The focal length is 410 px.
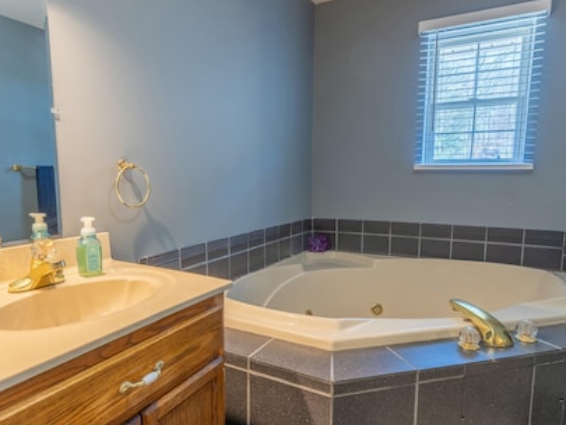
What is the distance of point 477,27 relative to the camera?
2.61m

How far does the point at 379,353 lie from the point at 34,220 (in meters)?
1.20

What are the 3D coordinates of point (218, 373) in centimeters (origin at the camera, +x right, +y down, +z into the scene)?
(-18, 45, 114)

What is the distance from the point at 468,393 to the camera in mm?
1384

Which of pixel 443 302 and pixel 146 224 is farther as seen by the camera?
pixel 443 302

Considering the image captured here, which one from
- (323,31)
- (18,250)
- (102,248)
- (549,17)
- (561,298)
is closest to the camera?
(18,250)

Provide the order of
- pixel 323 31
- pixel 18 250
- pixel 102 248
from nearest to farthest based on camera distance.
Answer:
1. pixel 18 250
2. pixel 102 248
3. pixel 323 31

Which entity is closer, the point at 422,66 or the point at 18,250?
the point at 18,250

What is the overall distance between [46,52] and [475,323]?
1.73 meters

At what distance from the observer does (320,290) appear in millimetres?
2568

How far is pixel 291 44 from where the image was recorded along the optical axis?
107 inches

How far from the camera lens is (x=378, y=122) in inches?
114

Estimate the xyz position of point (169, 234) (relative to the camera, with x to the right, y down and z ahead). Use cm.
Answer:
(-50, 10, 179)

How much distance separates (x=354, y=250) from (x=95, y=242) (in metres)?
2.07

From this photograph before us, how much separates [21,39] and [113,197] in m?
0.58

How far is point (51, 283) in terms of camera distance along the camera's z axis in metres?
1.12

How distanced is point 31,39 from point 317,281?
1907 mm

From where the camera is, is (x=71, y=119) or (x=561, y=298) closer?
(x=71, y=119)

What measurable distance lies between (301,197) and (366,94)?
0.83m

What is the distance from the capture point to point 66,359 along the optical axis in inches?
27.2

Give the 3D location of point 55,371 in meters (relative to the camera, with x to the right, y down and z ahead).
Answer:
(-0.40, 0.28, 0.69)

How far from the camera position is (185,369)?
101cm

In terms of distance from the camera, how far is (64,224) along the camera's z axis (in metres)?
1.35
